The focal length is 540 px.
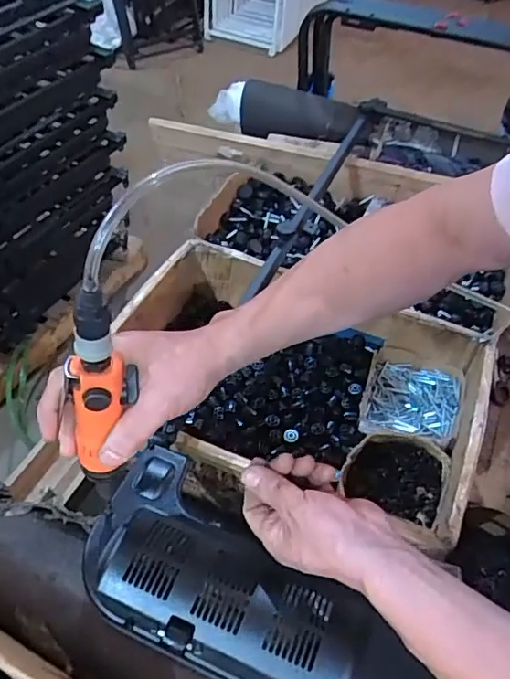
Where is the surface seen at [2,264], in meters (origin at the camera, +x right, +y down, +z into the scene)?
(-0.716, -0.214, 1.567)

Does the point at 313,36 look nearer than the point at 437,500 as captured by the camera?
No

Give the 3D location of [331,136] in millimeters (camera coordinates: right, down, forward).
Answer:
(169, -447, 1170)

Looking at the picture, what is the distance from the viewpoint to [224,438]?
0.79 metres

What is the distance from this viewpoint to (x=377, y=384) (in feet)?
2.89

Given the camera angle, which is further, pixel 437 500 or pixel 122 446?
pixel 437 500

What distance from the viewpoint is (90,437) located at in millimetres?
445

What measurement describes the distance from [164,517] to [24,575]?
15.2 cm

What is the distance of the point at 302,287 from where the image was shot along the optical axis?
45.4 centimetres

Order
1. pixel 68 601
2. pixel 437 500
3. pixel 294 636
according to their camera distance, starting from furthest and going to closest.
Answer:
pixel 437 500
pixel 68 601
pixel 294 636

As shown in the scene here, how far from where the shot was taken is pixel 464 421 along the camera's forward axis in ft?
2.52

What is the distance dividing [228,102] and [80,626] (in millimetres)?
1097

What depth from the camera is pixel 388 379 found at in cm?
88.7

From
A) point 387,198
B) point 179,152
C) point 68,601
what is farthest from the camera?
point 179,152

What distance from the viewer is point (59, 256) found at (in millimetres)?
1901

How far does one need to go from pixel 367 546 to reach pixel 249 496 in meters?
0.13

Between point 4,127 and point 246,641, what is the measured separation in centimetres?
162.1

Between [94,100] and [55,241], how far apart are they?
50.0cm

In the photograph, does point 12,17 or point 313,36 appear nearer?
point 313,36

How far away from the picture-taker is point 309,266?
458 mm

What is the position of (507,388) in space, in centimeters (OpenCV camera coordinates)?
(47.1, 9.2, 98.1)

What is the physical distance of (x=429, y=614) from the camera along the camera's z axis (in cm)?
40.1

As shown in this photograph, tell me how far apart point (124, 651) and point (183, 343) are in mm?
318
